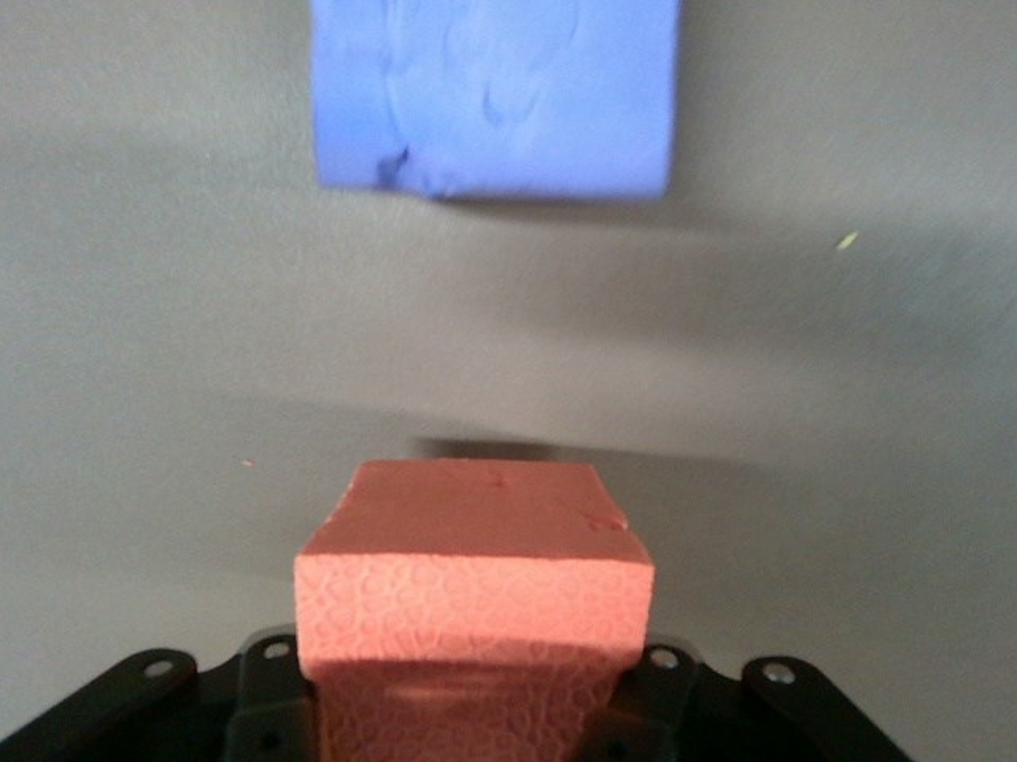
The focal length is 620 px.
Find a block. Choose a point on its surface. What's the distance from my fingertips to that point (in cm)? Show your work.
Where the fingertips would meet: pixel (474, 620), depth ~ 16.4 cm
Block: pixel (474, 591), depth ~ 10.3 cm
Ahead = object depth - fingertip depth = 10.3 - 16.4 = -6.1 cm
Right of the fingertips ~ 0.4 cm
Down from the fingertips ~ -2.8 cm
Straight-line distance = sqrt(ahead**2 + right**2 + down**2) = sqrt((-6.1)**2 + 0.4**2 + (-2.8)**2) = 6.7 cm
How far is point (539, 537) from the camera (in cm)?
11.3
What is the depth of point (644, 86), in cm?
10.0
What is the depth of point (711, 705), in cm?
10.8
